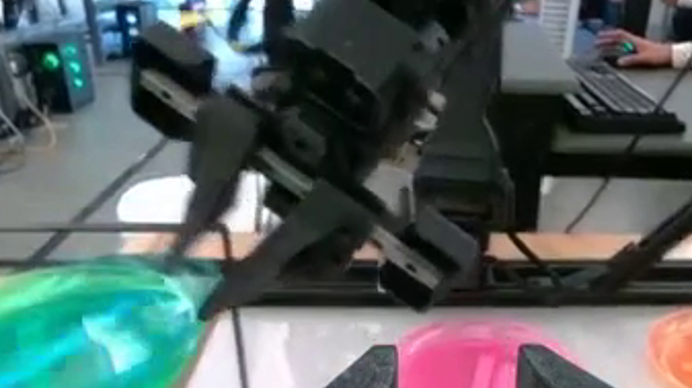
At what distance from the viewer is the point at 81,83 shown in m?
4.609

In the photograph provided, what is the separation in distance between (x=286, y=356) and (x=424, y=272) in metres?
0.285

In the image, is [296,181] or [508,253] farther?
[508,253]

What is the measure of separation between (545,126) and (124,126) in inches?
145.04

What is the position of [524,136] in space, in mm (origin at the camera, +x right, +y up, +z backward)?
(248, 78, -916)

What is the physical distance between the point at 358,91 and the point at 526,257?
441mm

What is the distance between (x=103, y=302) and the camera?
34.6cm

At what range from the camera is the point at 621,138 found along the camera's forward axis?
91.5 centimetres

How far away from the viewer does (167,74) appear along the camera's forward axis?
329mm

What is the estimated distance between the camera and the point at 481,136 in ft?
2.042

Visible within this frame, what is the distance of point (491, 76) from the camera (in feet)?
2.022

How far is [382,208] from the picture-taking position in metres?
0.308

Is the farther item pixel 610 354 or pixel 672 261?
pixel 672 261

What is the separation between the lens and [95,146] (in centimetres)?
381.3

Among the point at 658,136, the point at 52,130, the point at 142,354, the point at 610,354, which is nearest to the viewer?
the point at 142,354

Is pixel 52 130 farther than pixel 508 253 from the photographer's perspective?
Yes

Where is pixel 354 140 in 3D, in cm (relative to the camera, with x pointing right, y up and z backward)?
(0.4, 2.4, -30.9)

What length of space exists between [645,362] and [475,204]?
0.203m

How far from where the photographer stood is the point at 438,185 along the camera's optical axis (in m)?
0.606

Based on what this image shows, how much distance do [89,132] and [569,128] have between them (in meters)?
3.613

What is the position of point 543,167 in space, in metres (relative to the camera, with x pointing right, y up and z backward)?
(0.280, 0.037, -0.934)

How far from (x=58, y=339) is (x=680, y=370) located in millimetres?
456

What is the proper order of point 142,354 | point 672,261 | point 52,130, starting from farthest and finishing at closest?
point 52,130, point 672,261, point 142,354
